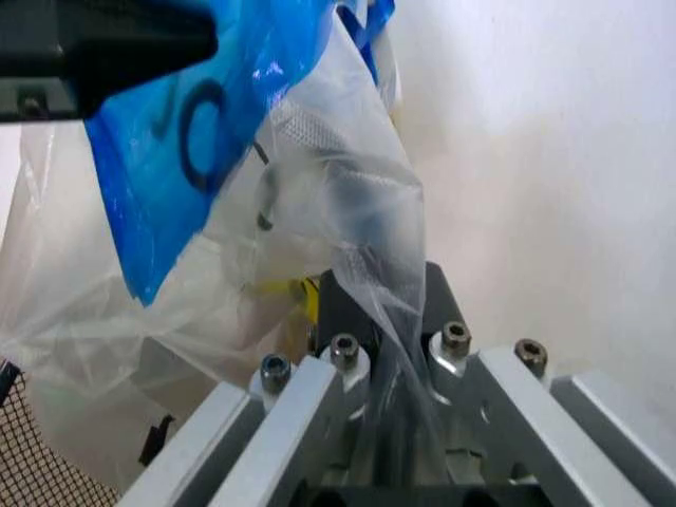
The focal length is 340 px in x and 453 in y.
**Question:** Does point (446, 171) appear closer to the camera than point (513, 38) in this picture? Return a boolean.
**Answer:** False

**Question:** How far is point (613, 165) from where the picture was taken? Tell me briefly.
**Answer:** I'd estimate 0.352 m.

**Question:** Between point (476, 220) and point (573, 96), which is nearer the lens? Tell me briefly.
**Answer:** Looks like point (573, 96).

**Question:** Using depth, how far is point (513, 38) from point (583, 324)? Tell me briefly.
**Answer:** That's roughly 0.269 m.

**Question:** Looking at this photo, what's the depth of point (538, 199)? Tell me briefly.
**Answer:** The depth is 0.383 m.

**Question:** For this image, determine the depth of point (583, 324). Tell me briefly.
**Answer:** Around 0.417 m.

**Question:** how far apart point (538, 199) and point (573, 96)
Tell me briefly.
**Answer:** They're about 0.083 m apart.

